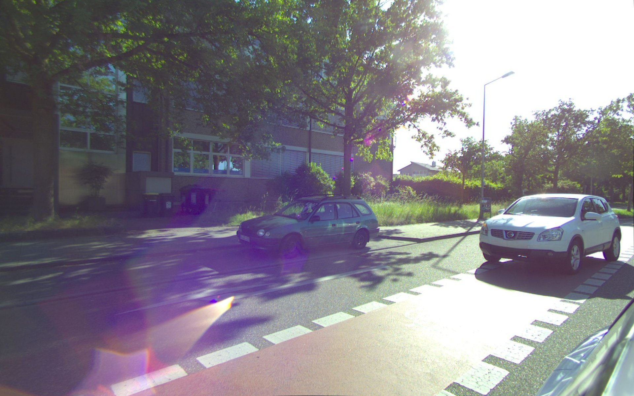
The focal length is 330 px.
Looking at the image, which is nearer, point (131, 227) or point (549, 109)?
point (131, 227)

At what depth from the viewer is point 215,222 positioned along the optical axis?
12.4 m

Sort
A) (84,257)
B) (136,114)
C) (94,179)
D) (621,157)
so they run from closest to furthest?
(84,257) < (94,179) < (136,114) < (621,157)

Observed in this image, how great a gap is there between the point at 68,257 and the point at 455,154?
23282 mm

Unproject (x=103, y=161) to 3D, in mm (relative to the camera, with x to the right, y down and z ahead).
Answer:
(-9582, -1435, 14980)

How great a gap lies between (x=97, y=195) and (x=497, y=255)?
1740 cm

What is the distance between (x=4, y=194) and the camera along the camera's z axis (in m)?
12.6

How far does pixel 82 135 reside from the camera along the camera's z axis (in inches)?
682

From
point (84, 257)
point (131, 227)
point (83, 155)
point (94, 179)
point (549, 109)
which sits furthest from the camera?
point (549, 109)

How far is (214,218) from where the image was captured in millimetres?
12999

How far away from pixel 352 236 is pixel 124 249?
5.62 meters

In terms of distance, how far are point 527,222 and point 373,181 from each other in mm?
18381

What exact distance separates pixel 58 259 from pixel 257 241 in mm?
3915

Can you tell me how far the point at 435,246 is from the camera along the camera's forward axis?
9825mm

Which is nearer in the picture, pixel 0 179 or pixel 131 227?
pixel 131 227

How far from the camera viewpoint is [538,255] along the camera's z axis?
21.1 feet

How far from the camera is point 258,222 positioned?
7.88m

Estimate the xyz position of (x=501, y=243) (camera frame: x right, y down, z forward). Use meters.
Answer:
(3.99, 1.01, 6.92)

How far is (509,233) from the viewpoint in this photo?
6893mm

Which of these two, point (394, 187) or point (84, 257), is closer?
point (84, 257)

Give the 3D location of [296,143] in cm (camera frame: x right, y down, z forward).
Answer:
(-124, -369, 2447)

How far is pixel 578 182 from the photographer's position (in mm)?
55360

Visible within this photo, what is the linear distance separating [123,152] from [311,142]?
1303 cm
